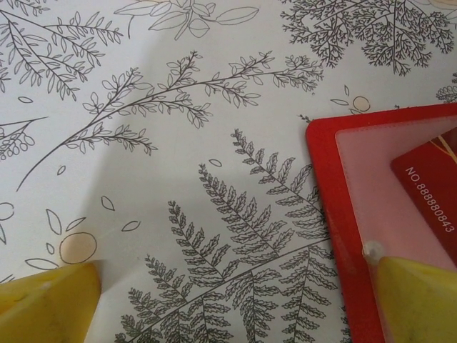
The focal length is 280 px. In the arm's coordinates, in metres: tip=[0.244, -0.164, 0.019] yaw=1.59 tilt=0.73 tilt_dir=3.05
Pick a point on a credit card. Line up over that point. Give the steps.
Credit card: at (425, 171)
Where the gripper would land: (234, 272)
Gap right in the picture ≈ 0.071 m
Gap up in the picture ≈ 0.035 m
Picture right, in the arm's axes = (cos(yaw), sin(yaw)) = (cos(1.59), sin(1.59)) = (-0.019, 1.000)
Picture up, in the arm's axes = (-sin(yaw), cos(yaw)) = (-1.000, -0.019)
Move = gap right * picture right + gap up * picture up = 0.071 * (-0.019, 1.000) + 0.035 * (-1.000, -0.019) = (-0.036, 0.070) m
Target = tip + move = (0.244, -0.164) + (-0.036, 0.070) = (0.208, -0.094) m
Length of the move = sqrt((-0.036)^2 + 0.070^2) = 0.079 m
Lined up to begin with (within 0.02 m)? 0.079 >= 0.02, so no
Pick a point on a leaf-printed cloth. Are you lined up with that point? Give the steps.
Leaf-printed cloth: at (156, 117)
Where the gripper would land: (234, 272)
Gap right in the picture ≈ -0.031 m
Gap up in the picture ≈ 0.060 m
Picture right, in the arm's axes = (cos(yaw), sin(yaw)) = (cos(1.59), sin(1.59)) = (-0.019, 1.000)
Picture up, in the arm's axes = (-sin(yaw), cos(yaw)) = (-1.000, -0.019)
Move = gap right * picture right + gap up * picture up = -0.031 * (-0.019, 1.000) + 0.060 * (-1.000, -0.019) = (-0.059, -0.032) m
Target = tip + move = (0.244, -0.164) + (-0.059, -0.032) = (0.185, -0.196) m
Length of the move = sqrt((-0.059)^2 + (-0.032)^2) = 0.067 m
Lined up (within 0.02 m)? 0.067 >= 0.02, so no
